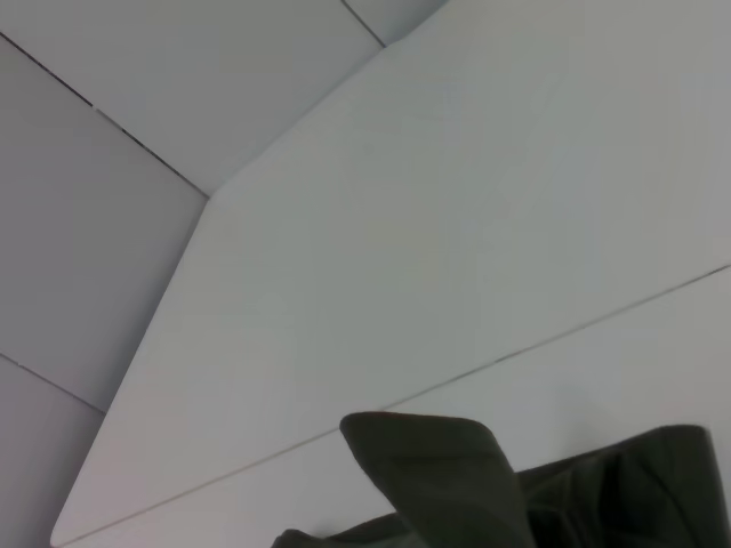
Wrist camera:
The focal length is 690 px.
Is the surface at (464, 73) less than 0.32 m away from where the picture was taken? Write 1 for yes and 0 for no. 0
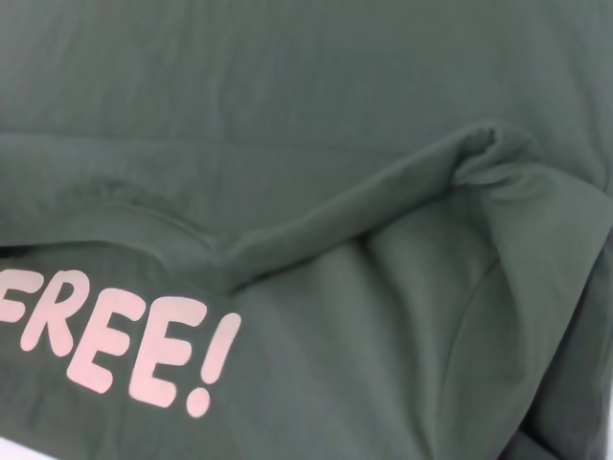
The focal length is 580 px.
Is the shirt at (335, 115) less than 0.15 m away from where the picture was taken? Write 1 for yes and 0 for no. 0
